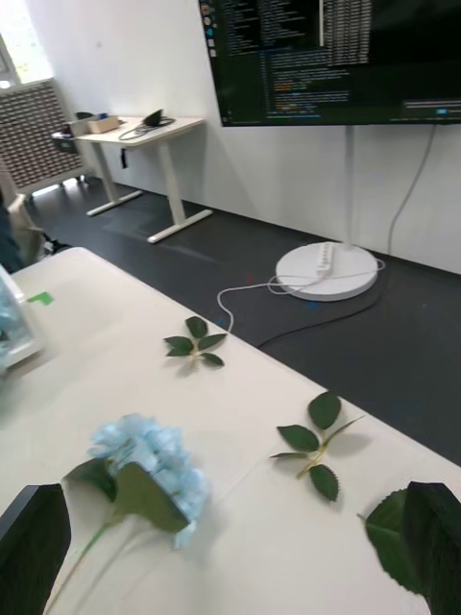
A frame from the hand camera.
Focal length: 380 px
Nearer to camera: point x=87, y=104, or point x=163, y=47? Point x=163, y=47.
Tell me if point x=151, y=265 is nearer to the camera than 1 m. No.
closer one? point x=377, y=390 / point x=352, y=313 Point x=377, y=390.
quick check: point x=329, y=200 or point x=435, y=351 closer to cam? Point x=435, y=351.
